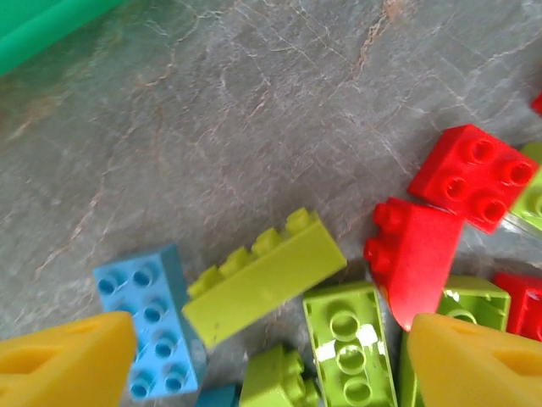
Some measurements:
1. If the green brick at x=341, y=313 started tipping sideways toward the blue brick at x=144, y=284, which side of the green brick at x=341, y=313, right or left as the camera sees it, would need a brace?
left
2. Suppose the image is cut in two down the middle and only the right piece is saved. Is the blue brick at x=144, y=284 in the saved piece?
no
